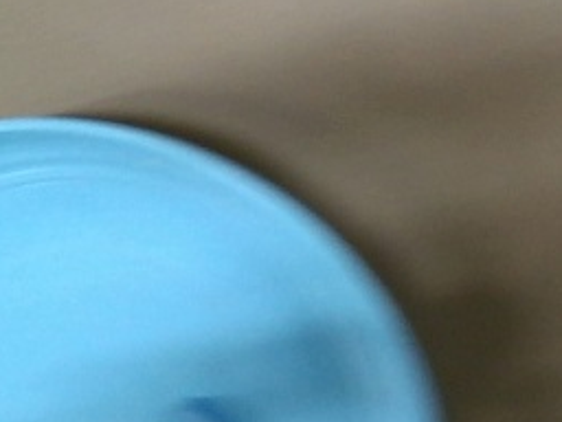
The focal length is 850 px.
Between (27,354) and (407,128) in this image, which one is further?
(27,354)

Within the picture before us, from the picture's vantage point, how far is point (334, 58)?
226 mm

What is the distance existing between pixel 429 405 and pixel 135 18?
13.7 cm

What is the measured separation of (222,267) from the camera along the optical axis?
0.24 m

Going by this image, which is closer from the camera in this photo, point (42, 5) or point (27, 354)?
point (42, 5)

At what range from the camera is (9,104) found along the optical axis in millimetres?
243

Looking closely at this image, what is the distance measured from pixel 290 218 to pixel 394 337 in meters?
0.04

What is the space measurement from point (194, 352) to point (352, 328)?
0.159ft

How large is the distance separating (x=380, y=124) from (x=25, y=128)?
0.09 meters

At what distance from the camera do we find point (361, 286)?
21.6cm

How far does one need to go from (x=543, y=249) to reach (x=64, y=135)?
0.428 ft

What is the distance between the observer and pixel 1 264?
24.8 centimetres

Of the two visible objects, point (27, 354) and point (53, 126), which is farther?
point (27, 354)

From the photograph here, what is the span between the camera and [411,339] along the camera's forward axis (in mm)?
244

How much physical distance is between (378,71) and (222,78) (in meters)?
0.04

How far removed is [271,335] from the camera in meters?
0.24

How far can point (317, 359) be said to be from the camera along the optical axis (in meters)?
0.24

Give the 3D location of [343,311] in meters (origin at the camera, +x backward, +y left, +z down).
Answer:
(-0.227, -0.017, 0.027)

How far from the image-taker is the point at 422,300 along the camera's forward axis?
9.47 inches

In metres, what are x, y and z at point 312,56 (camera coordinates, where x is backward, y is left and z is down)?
(-0.226, -0.009, -0.041)

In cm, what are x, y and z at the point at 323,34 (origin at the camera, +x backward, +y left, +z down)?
(-22.4, -1.2, -4.6)
